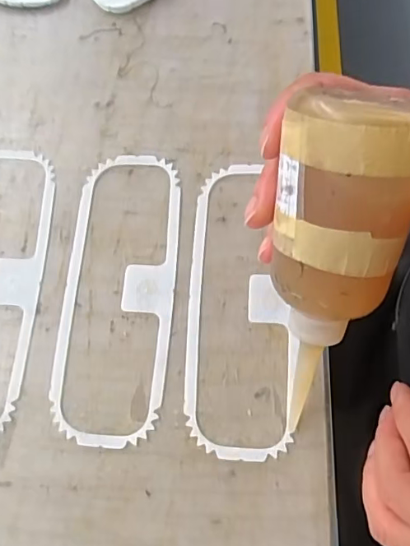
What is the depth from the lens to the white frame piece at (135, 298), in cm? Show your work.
Opposite edges: (135, 154), (100, 449)
Real span across the line of sight ≈ 18.8 cm
Span in the image = √((135 − 100)² + (449 − 154)²) = 297 px
Focal length ≈ 510 px
Distance from the camera = focal length × real span / span in the image = 510 × 18.8 / 297 = 32.3 cm
